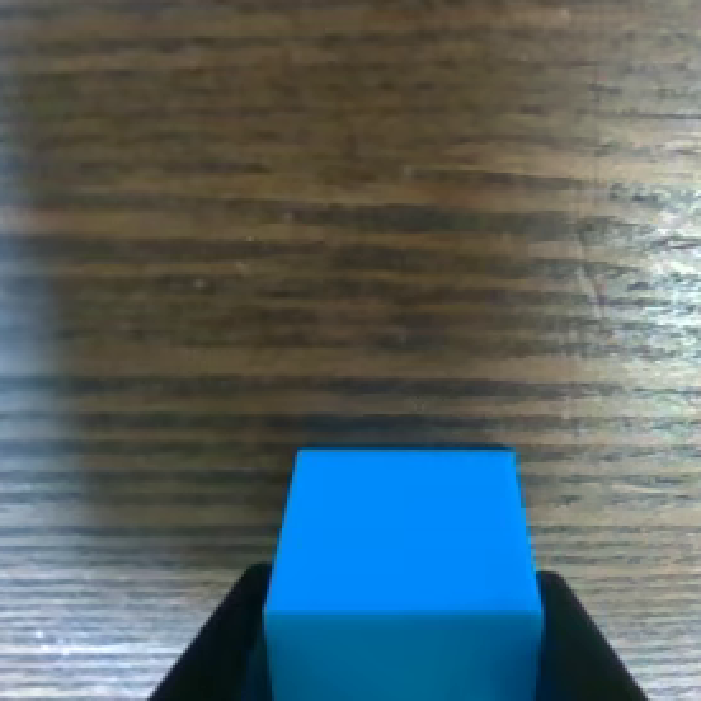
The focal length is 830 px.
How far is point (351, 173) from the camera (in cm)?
8.4
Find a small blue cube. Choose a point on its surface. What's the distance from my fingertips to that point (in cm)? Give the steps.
Where the fingertips would meet: at (402, 619), depth ≈ 9.9 cm
Small blue cube: at (400, 613), depth ≈ 7.6 cm
Forward = object depth - fingertip depth = 7.6 - 9.9 = -2.3 cm
Right of the fingertips ≈ 0.0 cm
Down from the fingertips ≈ -0.8 cm
Distance = √(forward² + right² + down²) = √((-2.3)² + 0.0² + (-0.8)²) = 2.4 cm
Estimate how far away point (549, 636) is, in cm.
7.7
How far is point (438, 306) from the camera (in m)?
0.090
